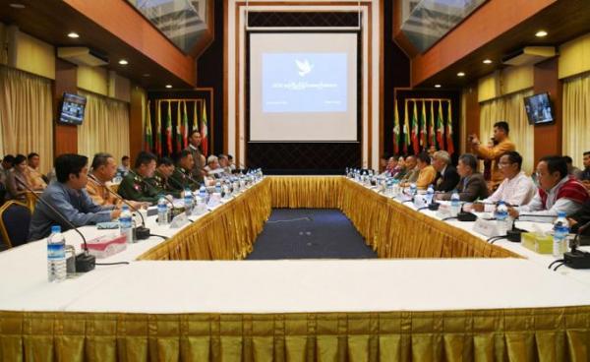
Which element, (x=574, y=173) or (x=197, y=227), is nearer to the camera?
(x=197, y=227)

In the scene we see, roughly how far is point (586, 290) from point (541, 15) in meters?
4.60

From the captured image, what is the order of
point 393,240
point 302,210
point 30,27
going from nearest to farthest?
1. point 393,240
2. point 30,27
3. point 302,210

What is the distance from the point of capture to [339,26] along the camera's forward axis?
435 inches

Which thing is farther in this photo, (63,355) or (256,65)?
(256,65)

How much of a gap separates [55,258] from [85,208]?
164 cm

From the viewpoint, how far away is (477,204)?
131 inches

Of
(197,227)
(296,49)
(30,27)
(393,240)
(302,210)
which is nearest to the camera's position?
(197,227)

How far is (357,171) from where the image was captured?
29.6ft

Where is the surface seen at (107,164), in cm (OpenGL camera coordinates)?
(-124, 11, -352)

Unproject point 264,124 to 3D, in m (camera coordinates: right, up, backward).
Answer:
(-0.64, 1.17, -11.03)

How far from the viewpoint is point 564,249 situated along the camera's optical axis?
1.96m

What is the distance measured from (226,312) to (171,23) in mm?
7850

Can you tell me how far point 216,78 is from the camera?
11.1m

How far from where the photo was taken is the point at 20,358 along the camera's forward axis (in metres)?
1.32

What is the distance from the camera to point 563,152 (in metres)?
6.97

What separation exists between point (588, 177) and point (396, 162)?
318 centimetres

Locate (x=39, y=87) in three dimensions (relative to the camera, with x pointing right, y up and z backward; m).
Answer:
(-3.34, 1.23, -6.95)

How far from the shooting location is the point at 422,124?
10.9 meters

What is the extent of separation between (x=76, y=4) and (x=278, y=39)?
617 cm

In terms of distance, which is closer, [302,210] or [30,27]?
[30,27]

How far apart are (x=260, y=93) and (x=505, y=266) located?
9493mm

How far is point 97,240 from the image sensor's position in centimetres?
195
